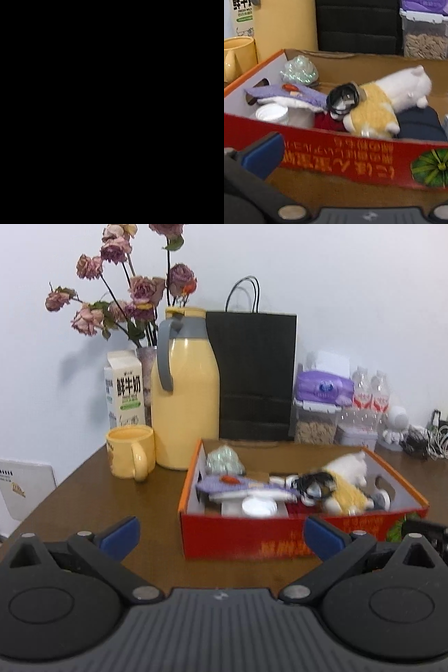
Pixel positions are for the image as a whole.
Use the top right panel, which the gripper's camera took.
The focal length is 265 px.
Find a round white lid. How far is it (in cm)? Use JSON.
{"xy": [271, 113], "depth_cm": 30.0}
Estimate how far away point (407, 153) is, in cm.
24.4
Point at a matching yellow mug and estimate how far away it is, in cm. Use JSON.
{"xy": [235, 58], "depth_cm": 48.3}
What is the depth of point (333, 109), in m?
0.318
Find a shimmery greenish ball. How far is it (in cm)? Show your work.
Location: (298, 69)
Edges: (284, 81), (313, 64)
Size in the image = sqrt((313 - 284)^2 + (81 - 64)^2) = 34 px
True size: about 5.8 cm
Depth = focal length * true size / size in the image = 265 * 5.8 / 34 = 45.2 cm
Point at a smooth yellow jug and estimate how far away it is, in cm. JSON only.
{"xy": [283, 1], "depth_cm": 47.8}
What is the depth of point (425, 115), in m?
0.343
